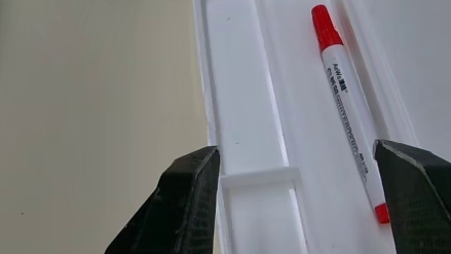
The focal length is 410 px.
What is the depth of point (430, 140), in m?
0.192
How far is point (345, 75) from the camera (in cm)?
21.6
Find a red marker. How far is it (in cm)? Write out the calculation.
Location: (343, 83)
Edge pixels: (341, 118), (367, 109)
Size in the image = √((367 - 341)² + (118 - 109)²) = 28 px
Real size ≈ 1.4 cm
Distance = focal length · real size / size in the image = 410 · 1.4 / 28 = 20.5 cm
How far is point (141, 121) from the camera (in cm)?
20.6
